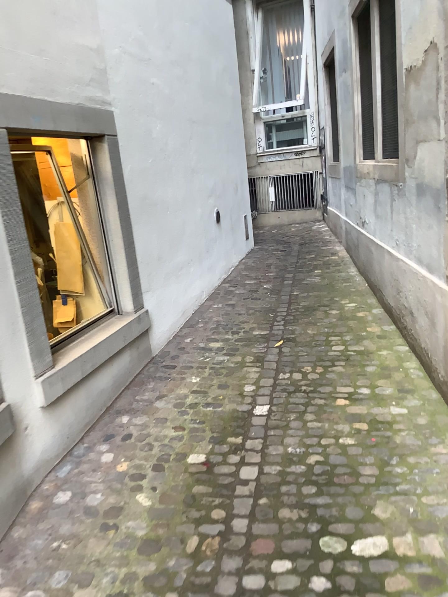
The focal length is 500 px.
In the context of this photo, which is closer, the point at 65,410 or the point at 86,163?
the point at 65,410

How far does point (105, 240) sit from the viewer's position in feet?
11.0

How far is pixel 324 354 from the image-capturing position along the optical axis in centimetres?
334

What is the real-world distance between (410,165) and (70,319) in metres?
2.18

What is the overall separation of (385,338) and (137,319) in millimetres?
1709

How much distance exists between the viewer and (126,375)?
10.6 ft

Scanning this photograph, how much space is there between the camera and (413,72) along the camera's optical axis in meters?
2.62

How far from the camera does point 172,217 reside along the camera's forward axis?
13.4 feet

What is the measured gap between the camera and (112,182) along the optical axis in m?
3.22

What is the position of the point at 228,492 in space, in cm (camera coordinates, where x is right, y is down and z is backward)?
(3, 89, -220)

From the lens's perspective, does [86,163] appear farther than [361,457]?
Yes

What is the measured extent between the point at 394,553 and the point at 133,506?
1.08 meters

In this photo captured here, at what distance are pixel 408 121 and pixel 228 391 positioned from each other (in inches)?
73.4

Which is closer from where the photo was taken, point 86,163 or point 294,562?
point 294,562

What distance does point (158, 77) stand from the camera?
3.92 meters

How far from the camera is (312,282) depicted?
15.6 ft

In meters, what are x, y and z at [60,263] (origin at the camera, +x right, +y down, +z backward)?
(-0.98, -0.17, -3.00)

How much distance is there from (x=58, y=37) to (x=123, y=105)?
2.27 ft

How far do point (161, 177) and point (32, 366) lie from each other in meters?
2.01

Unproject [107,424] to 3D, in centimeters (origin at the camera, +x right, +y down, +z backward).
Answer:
(-65, 75, -280)

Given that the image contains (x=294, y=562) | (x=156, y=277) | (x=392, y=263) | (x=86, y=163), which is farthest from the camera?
(x=156, y=277)

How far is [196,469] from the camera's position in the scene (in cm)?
237

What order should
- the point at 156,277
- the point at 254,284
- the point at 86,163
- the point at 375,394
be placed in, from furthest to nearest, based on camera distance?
1. the point at 254,284
2. the point at 156,277
3. the point at 86,163
4. the point at 375,394
